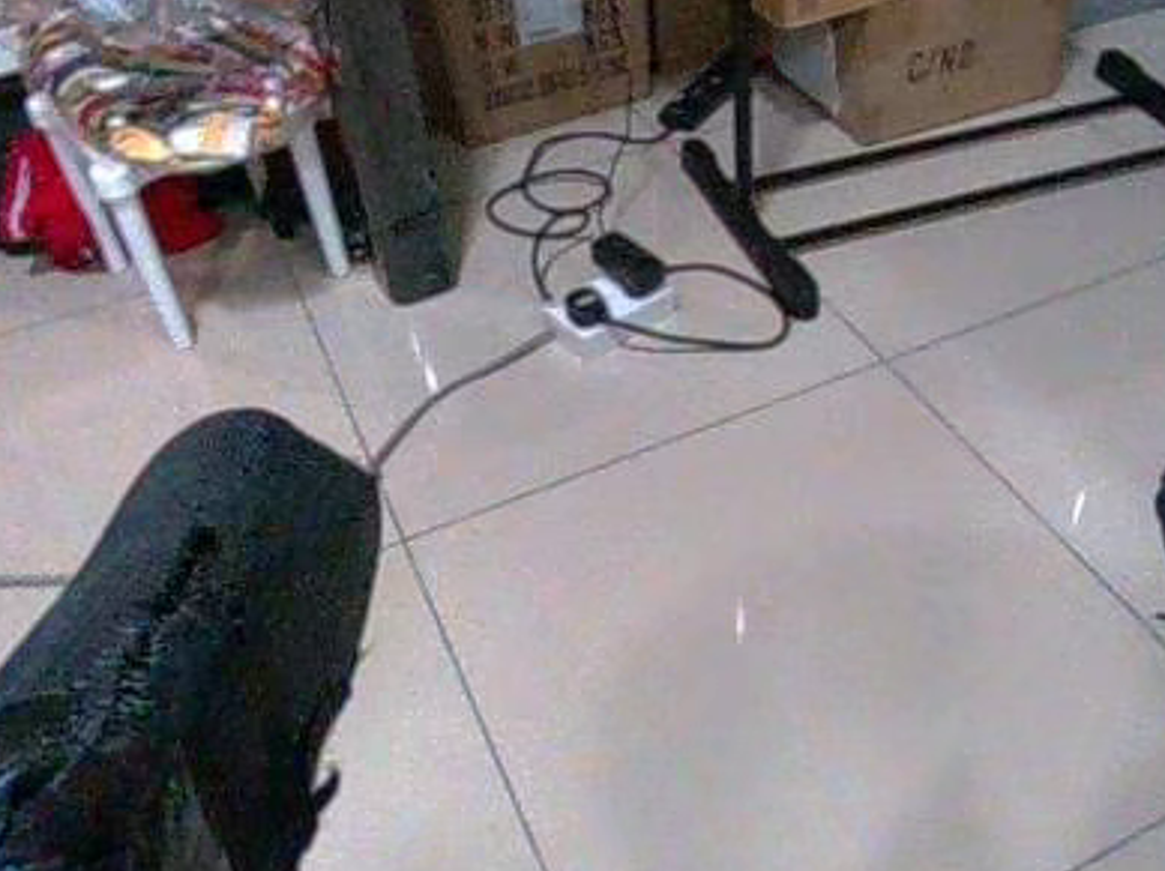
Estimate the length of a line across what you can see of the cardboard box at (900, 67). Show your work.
Physical span: about 33.9 cm
Endpoints: (809, 92), (1067, 23)
Span in pixels = sqrt((1067 - 809)^2 + (92 - 23)^2) = 267 px
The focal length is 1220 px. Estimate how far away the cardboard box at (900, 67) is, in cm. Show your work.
Depth = focal length * physical span / span in pixels = 1220 * 33.9 / 267 = 154.9 cm
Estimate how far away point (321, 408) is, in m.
1.279
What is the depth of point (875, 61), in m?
1.493
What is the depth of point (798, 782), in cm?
94.6
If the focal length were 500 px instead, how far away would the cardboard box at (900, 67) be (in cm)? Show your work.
Depth = focal length * physical span / span in pixels = 500 * 33.9 / 267 = 63.5 cm
